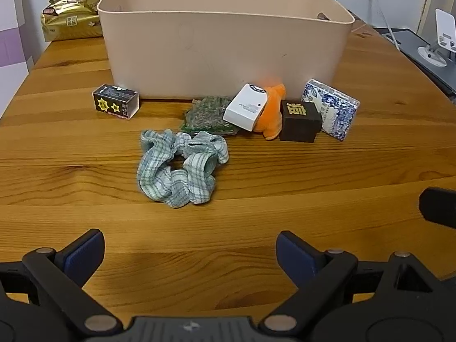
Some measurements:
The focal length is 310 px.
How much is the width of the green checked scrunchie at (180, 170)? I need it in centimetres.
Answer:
approx. 6.1 centimetres
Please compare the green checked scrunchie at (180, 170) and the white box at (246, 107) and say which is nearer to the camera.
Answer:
the green checked scrunchie
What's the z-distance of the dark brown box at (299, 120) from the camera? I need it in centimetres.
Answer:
approx. 28.8 centimetres
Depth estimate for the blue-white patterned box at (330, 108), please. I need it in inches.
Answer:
approx. 11.7 inches
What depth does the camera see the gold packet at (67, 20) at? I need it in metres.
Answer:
approx. 0.474 metres
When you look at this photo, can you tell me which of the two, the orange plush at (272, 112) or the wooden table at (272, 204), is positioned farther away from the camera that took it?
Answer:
the orange plush
